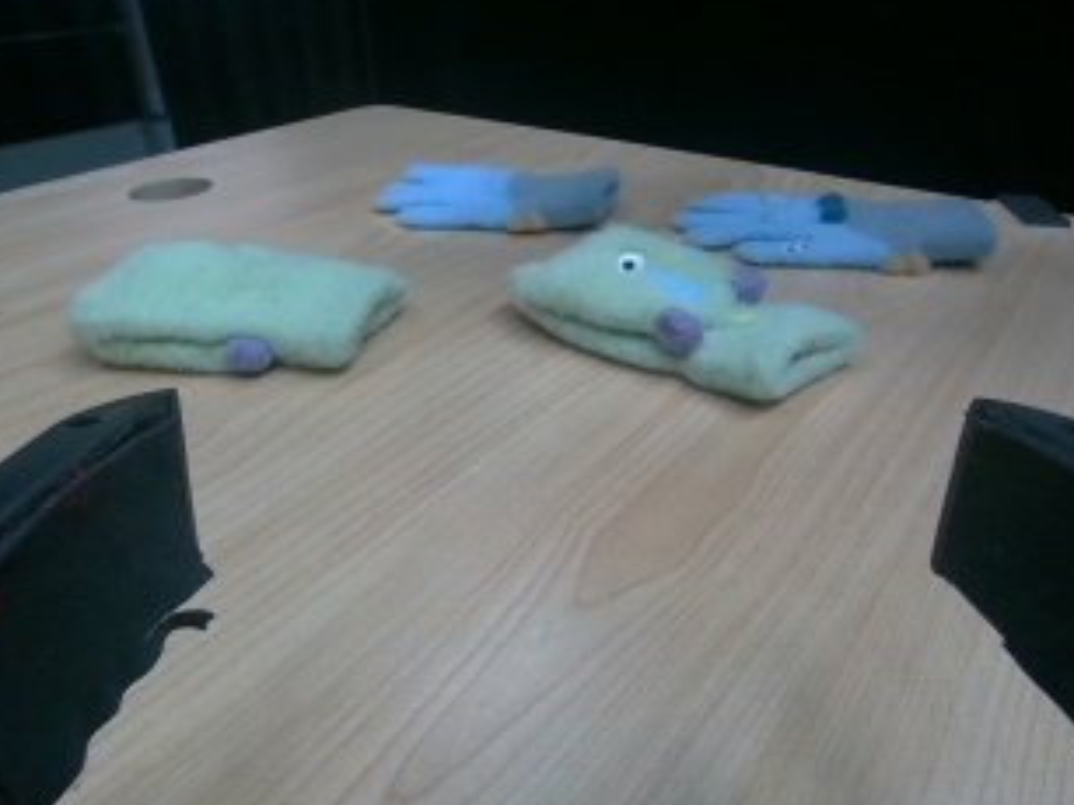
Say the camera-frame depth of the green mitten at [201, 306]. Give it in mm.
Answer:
270 mm
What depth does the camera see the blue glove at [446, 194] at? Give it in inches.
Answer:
16.2 in
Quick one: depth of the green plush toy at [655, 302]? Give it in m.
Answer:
0.264 m
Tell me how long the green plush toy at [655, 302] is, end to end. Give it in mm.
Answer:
115 mm
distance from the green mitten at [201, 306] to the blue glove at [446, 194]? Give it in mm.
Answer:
180 mm
